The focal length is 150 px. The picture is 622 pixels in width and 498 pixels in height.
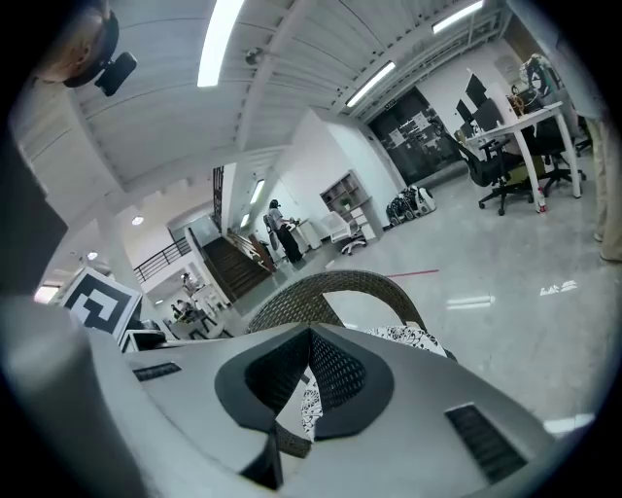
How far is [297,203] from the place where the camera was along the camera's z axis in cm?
362.4

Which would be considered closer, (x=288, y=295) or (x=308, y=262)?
(x=288, y=295)

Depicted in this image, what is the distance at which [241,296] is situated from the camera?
3442mm

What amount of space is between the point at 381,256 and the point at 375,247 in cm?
39.3

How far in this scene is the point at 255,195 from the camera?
3957 mm

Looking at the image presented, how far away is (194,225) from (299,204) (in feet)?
18.260

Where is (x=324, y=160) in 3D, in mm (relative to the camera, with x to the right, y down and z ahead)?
(234, -1703, 2586)

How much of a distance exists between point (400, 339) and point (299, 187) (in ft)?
11.413

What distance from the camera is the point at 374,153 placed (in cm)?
304.5

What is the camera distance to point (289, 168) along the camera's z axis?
3241 millimetres

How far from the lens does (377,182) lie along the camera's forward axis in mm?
2644

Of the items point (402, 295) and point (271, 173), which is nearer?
point (402, 295)

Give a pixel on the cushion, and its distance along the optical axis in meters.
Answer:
(412,337), 0.315 meters

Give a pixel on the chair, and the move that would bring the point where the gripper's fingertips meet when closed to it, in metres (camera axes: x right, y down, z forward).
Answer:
(330,287), offset (0.073, 0.082, 0.398)

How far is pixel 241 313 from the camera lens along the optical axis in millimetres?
2394

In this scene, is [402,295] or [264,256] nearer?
[402,295]

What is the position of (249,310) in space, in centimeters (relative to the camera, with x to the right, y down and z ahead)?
(-108.5, 106.9, 231.8)

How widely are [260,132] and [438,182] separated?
4.444m

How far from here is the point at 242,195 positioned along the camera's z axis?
3962 millimetres
